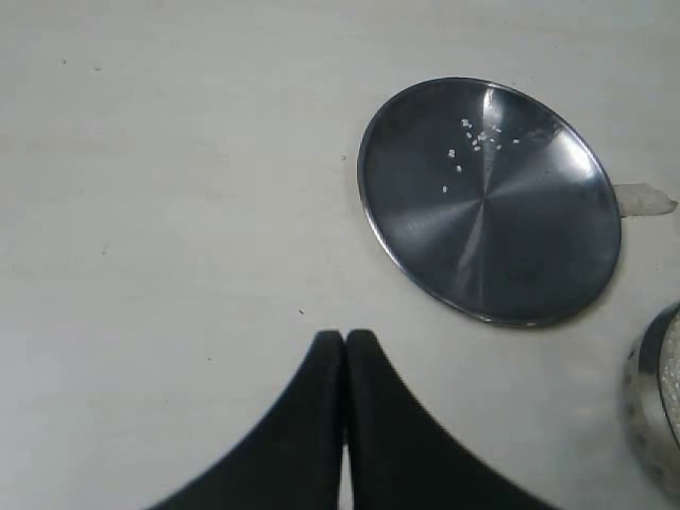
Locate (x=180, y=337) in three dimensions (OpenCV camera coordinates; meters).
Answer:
(-0.089, 0.060, 0.297)

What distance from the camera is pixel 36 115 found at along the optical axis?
0.34m

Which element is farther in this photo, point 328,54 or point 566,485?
point 328,54

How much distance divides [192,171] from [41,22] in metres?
0.15

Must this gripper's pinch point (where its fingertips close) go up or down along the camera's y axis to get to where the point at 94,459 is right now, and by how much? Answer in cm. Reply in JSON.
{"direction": "down", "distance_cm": 8.2}

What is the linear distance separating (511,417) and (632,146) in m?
0.27

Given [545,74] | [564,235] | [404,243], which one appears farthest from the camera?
[545,74]

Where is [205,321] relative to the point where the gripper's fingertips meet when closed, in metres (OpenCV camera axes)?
(-0.079, 0.020, 0.185)

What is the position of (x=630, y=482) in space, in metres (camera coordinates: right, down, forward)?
(0.177, 0.152, 0.319)

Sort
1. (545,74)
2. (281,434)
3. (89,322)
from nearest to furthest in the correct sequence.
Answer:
(281,434) < (89,322) < (545,74)

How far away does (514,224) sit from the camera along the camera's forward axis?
1.246 feet

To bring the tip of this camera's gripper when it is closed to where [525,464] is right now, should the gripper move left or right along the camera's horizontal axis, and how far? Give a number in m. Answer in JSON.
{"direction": "right", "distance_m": 0.108}

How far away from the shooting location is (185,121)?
0.36 meters

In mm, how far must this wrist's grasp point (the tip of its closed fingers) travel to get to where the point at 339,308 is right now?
207

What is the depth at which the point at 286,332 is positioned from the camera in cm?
31.3

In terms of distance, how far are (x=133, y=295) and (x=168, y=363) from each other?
0.04m

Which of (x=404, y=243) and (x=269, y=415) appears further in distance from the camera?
(x=404, y=243)

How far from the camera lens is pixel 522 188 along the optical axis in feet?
1.29

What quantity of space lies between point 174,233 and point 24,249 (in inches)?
3.19

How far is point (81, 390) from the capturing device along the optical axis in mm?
275

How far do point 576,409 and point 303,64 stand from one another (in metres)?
0.31

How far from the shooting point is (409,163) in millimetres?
382

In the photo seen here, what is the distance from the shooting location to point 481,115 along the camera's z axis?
0.41 metres

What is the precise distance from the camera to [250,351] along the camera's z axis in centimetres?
30.3

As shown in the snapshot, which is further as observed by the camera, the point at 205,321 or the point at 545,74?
the point at 545,74

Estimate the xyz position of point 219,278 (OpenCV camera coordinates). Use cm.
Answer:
(-7.2, 2.9, 31.7)

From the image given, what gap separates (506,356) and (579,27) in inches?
13.53
